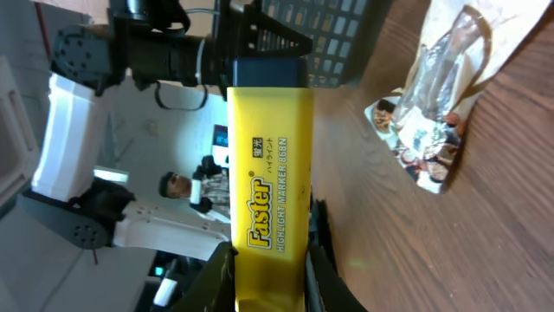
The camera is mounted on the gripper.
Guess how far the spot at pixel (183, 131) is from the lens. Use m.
About 3.959 m.
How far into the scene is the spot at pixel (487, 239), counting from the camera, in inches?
Roughly 8.4 in.
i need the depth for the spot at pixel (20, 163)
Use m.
Looks like 2.727 m.
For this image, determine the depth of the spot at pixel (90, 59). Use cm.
Maybe 30.1 cm.
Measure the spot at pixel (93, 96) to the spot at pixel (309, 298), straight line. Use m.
I get 0.352 m.
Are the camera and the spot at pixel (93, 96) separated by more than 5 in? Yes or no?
Yes.
